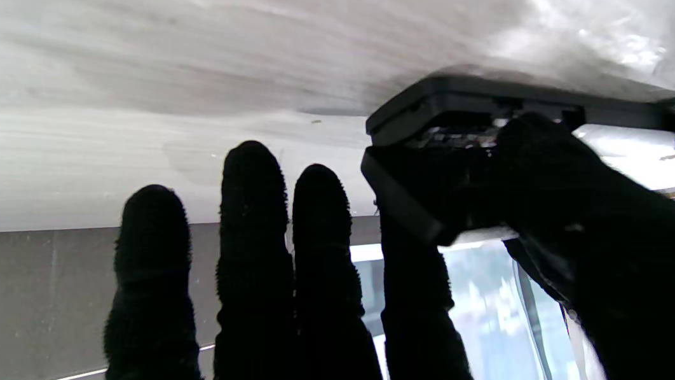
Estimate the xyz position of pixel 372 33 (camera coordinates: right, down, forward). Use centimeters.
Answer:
(0.7, -3.1, 6.8)

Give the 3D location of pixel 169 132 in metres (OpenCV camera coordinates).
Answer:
(-0.054, -0.018, 0.111)

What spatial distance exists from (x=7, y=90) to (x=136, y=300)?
5.5cm

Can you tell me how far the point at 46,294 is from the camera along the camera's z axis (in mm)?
339

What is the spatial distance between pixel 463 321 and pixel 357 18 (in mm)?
762

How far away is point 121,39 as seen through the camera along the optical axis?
0.062 metres

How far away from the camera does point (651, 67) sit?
9.5cm

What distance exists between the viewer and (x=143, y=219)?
0.088m

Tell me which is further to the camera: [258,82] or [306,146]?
[306,146]

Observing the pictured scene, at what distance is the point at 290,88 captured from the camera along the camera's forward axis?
88mm

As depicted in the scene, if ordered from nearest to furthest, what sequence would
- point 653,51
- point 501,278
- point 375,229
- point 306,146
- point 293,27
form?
1. point 293,27
2. point 653,51
3. point 306,146
4. point 375,229
5. point 501,278

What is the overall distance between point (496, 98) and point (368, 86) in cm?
3.3

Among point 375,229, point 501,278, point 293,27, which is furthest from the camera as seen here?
point 501,278

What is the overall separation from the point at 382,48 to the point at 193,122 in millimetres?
62

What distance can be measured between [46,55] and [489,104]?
0.097 m

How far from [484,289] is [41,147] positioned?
83.3cm

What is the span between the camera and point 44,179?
0.151 meters

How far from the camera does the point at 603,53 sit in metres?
0.084

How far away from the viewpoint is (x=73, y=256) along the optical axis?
356mm

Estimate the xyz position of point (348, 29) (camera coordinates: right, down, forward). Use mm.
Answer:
(2, -31, 65)

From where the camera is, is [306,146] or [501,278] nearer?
[306,146]

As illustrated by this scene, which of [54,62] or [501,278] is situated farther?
[501,278]

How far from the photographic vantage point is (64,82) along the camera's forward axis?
0.074 meters
